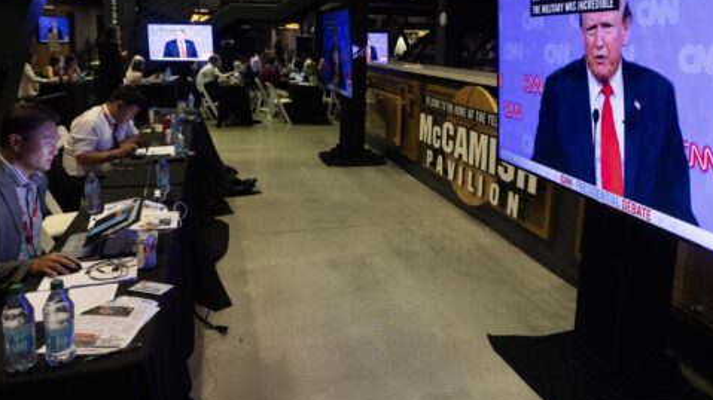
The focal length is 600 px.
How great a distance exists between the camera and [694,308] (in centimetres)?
287

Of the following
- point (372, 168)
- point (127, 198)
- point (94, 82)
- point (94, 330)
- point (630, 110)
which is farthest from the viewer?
point (94, 82)

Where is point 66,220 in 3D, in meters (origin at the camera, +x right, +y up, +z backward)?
(-1.72, -0.12, -3.71)

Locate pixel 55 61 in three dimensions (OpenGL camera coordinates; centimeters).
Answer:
(-638, 297, -1310)

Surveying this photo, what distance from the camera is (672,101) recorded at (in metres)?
2.08

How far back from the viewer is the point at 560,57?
2.67 meters

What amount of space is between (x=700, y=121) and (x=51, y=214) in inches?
142

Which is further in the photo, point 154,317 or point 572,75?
point 572,75

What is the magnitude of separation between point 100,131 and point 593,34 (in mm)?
3491

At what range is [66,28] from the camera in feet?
71.3

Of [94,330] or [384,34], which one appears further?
[384,34]

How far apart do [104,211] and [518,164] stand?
84.9 inches

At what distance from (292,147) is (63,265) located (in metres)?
6.90

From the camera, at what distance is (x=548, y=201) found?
4251 millimetres

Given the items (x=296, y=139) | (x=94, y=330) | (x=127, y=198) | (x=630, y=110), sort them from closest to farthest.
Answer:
(x=94, y=330)
(x=630, y=110)
(x=127, y=198)
(x=296, y=139)

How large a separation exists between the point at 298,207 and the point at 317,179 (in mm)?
1230

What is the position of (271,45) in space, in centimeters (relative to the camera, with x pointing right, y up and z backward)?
(-358, 659, -2539)

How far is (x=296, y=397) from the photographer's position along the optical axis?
2878mm

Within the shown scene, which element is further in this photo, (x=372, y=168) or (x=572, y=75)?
(x=372, y=168)

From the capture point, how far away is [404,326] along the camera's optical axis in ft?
11.6

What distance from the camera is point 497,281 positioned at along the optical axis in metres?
4.19

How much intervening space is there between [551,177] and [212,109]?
978 centimetres

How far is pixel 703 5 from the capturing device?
1903mm
